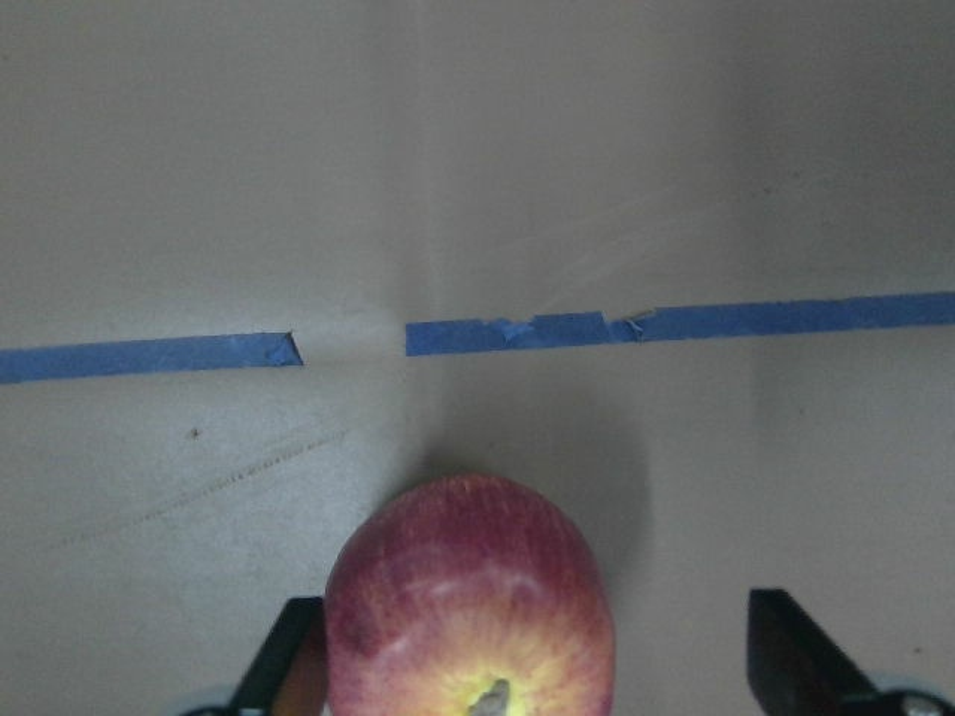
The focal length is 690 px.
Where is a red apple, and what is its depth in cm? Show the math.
Location: (466, 603)
Edges: (326, 595), (603, 595)
Size in pixels = 603 − 326 = 277 px
Real size ≈ 6.6 cm
Depth = focal length × real size / size in pixels = 690 × 6.6 / 277 = 16.4 cm
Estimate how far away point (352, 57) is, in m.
0.200
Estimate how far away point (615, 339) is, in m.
0.209
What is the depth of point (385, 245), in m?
0.205
